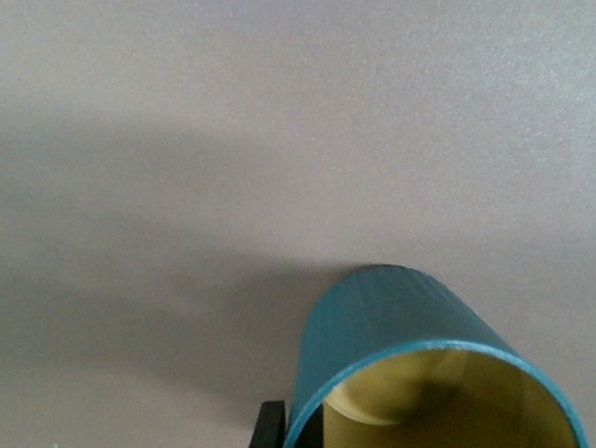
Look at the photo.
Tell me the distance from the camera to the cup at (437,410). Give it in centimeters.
20.9 cm

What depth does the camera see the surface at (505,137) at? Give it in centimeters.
19.6 cm

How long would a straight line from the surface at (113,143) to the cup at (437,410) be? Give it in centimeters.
17.7 cm

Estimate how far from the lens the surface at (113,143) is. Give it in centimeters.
20.8 cm

